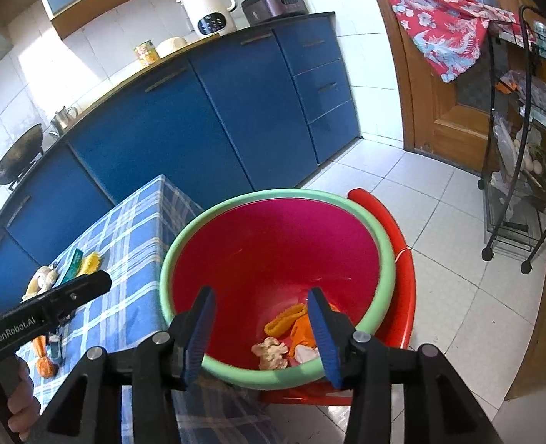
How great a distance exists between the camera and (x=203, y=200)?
86.6 centimetres

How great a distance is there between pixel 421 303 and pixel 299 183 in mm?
821

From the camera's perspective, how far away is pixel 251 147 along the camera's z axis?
905 mm

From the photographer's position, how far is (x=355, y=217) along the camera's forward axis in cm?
26.1

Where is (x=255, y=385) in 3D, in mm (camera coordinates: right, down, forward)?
(-12, 130, 154)

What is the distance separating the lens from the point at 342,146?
48.59 inches

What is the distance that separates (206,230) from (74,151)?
593 millimetres

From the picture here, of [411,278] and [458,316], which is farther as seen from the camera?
[458,316]

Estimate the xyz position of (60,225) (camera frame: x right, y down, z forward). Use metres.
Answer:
(-0.694, 0.002, 0.539)

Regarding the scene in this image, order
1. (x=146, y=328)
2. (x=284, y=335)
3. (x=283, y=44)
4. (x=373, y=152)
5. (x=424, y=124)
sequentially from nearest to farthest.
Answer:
(x=146, y=328) → (x=284, y=335) → (x=283, y=44) → (x=424, y=124) → (x=373, y=152)

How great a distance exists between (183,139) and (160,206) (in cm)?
43.8

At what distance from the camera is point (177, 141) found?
71.3 centimetres

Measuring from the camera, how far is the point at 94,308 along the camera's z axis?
0.245 metres

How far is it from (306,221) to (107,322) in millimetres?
299

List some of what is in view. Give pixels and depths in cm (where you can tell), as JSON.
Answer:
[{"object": "crumpled beige wad", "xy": [270, 352], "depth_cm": 34.5}, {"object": "black wire cart", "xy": [522, 169]}, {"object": "red stool", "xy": [402, 284], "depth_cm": 20.7}]

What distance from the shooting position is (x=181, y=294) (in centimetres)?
24.5

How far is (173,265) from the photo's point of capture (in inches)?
9.94

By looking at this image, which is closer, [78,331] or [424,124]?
[78,331]
